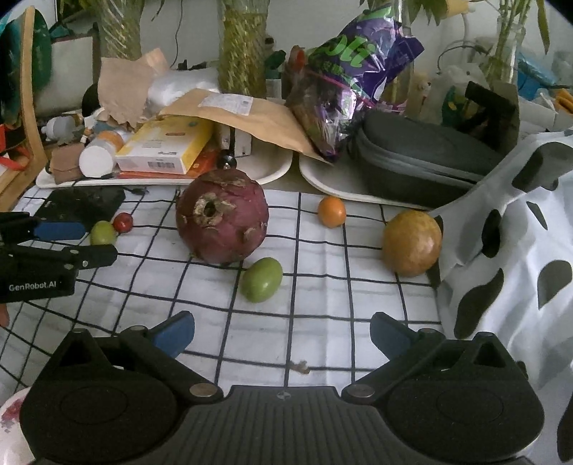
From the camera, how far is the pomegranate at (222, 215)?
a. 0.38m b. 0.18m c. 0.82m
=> b
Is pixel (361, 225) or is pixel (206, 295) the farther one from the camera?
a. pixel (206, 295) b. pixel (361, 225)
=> b
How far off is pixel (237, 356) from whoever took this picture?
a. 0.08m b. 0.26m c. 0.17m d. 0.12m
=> c
